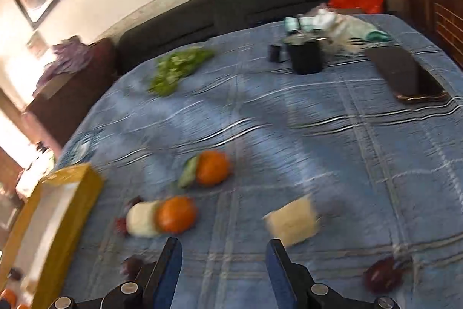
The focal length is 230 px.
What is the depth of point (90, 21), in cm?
139.7
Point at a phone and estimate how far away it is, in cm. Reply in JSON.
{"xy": [407, 74], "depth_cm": 20.8}
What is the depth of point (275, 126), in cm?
24.3
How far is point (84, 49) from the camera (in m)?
1.162
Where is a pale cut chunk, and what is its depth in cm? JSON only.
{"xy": [292, 223], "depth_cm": 16.1}
